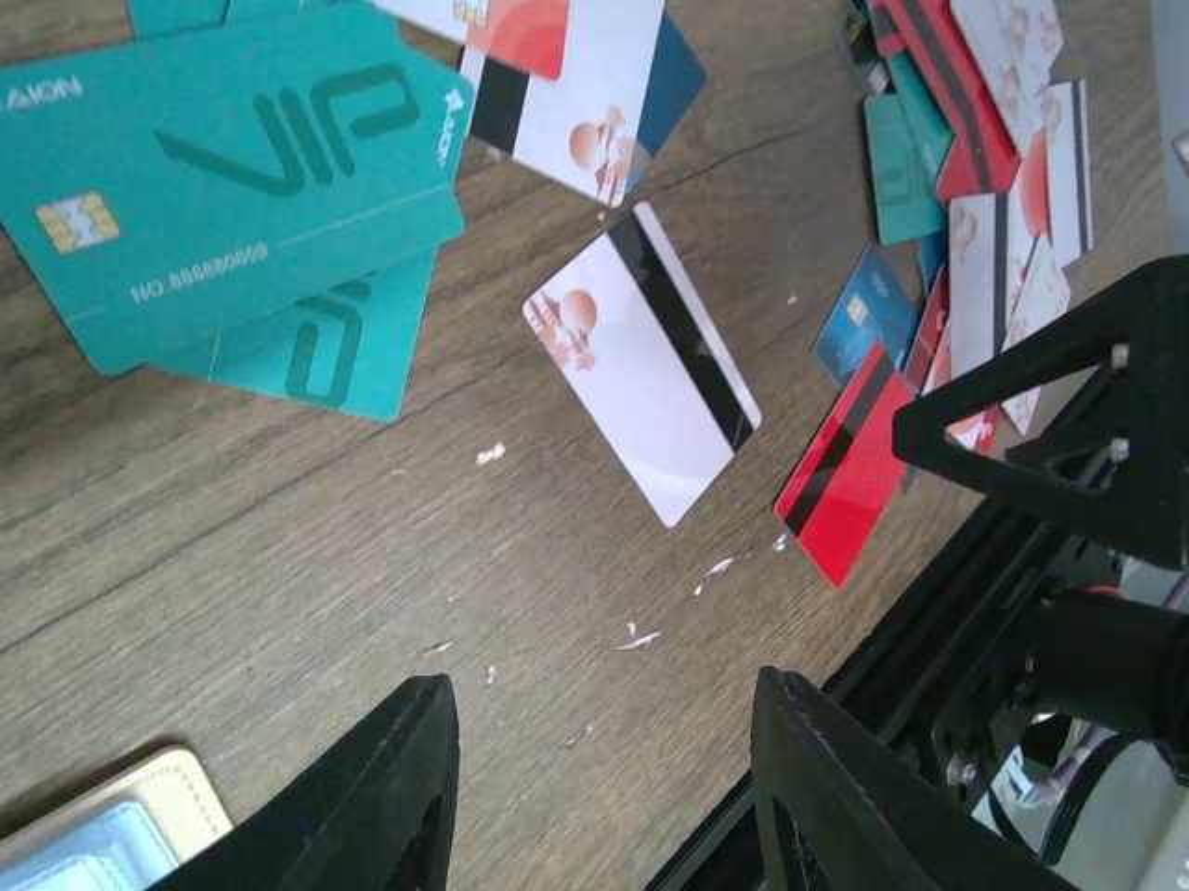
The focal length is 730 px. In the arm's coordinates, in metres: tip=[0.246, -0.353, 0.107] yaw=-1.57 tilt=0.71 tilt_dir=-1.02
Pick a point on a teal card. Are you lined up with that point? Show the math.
Teal card: pixel (216, 175)
Going straight down, the gripper lands at: (363, 570)
Gap right in the image ~ -0.028 m
Gap up in the image ~ 0.088 m
Image right, in the arm's axes = (cos(yaw), sin(yaw)) = (cos(-1.57), sin(-1.57)) = (0.001, -1.000)
Image up, in the arm's axes = (-sin(yaw), cos(yaw)) = (1.000, 0.001)
Move = gap right * image right + gap up * image up = -0.028 * (0.001, -1.000) + 0.088 * (1.000, 0.001) = (0.088, 0.028) m
Target = tip + move = (0.246, -0.353) + (0.088, 0.028) = (0.334, -0.325) m
Distance to move = sqrt(0.088**2 + 0.028**2) = 0.092 m
Lined up (within 0.02 m)? 0.092 >= 0.02, so no
